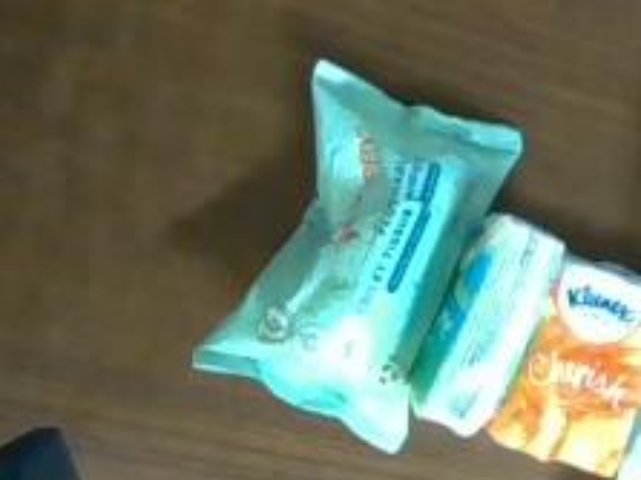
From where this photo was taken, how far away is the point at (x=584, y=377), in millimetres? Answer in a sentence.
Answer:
Measured from the camera, the point at (x=584, y=377) is 341 millimetres away.
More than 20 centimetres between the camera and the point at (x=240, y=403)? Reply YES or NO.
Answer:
YES
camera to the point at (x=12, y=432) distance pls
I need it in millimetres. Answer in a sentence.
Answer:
The distance between the lens and the point at (x=12, y=432) is 393 millimetres.
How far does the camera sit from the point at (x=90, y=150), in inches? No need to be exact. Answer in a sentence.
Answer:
Seen from the camera, the point at (x=90, y=150) lies at a depth of 15 inches.
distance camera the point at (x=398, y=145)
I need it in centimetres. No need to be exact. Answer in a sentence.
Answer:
The range from the camera to the point at (x=398, y=145) is 34 centimetres.
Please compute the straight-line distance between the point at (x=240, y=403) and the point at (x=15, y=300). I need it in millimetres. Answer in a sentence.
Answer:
The segment joining the point at (x=240, y=403) and the point at (x=15, y=300) has a length of 92 millimetres.
